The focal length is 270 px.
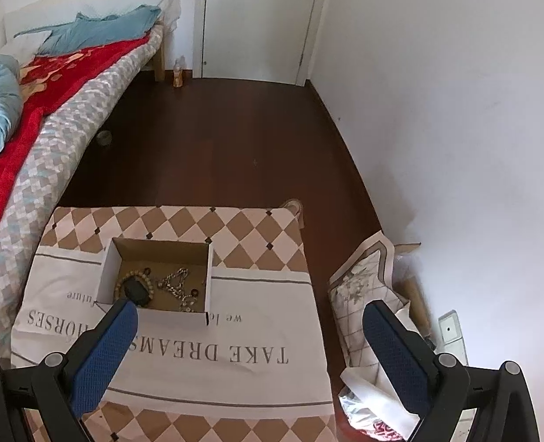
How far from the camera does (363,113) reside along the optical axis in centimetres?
128.0

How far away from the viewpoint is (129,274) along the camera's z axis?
433 mm

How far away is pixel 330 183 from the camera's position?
1.402m

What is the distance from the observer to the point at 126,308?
95 millimetres

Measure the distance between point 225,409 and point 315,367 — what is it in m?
0.165

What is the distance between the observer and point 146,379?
1.109ft

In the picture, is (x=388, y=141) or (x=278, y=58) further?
(x=278, y=58)

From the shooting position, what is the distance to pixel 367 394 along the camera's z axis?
59.5 cm

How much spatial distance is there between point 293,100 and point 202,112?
72.3cm

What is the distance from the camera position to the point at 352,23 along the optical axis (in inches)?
49.01

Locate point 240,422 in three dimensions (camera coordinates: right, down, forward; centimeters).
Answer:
(-4.1, 30.6, 32.8)

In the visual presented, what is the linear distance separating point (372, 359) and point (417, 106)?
2.916ft

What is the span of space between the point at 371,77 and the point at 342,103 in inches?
14.58

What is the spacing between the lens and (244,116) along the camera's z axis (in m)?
1.666

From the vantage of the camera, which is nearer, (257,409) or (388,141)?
(257,409)

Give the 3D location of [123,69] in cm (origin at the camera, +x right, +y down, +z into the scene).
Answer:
(-67.5, -71.9, 98.0)

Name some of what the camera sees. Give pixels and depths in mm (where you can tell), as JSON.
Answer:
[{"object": "open cardboard box", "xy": [106, 271], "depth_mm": 376}, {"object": "metal chain", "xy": [175, 279]}, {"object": "checked cloth", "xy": [252, 374], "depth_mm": 381}, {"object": "wooden bead bracelet", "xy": [138, 276]}]

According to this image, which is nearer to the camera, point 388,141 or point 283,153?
point 388,141
